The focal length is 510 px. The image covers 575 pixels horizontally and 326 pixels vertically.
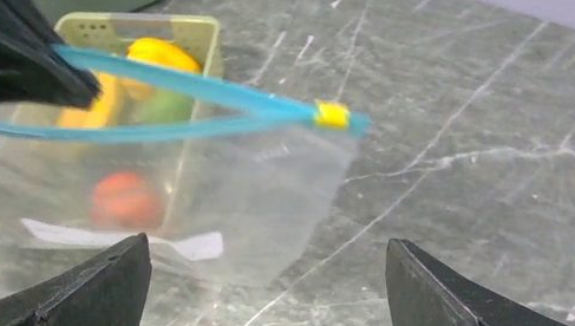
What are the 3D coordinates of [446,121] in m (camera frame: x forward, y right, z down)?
(0.625, 0.193, -0.051)

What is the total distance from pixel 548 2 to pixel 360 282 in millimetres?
461

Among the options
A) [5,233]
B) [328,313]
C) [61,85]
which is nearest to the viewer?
[61,85]

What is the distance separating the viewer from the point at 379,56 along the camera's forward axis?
687 millimetres

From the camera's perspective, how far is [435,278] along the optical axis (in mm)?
104

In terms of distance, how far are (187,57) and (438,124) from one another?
31.9 centimetres

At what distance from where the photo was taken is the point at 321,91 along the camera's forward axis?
2.176 ft

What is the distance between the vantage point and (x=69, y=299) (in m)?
0.095

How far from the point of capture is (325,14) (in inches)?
28.90

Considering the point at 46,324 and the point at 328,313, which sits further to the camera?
the point at 328,313

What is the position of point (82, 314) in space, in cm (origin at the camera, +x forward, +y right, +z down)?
(10.0, -4.1, 3.0)

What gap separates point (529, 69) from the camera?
658 mm

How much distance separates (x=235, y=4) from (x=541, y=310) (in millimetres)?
564

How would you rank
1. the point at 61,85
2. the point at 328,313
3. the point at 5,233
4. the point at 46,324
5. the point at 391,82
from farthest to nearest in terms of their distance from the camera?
the point at 391,82, the point at 5,233, the point at 328,313, the point at 61,85, the point at 46,324

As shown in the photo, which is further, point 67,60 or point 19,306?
point 67,60

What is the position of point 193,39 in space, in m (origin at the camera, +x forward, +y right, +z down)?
(0.645, -0.118, -0.153)

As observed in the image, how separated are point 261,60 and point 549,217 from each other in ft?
1.320

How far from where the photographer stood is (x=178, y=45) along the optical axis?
0.656m

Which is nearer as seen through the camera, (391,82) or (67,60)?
(67,60)

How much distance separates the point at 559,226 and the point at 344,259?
233mm

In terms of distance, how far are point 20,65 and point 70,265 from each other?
1.291 ft

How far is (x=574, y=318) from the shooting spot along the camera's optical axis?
0.492 m

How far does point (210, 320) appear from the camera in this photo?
51.7 centimetres
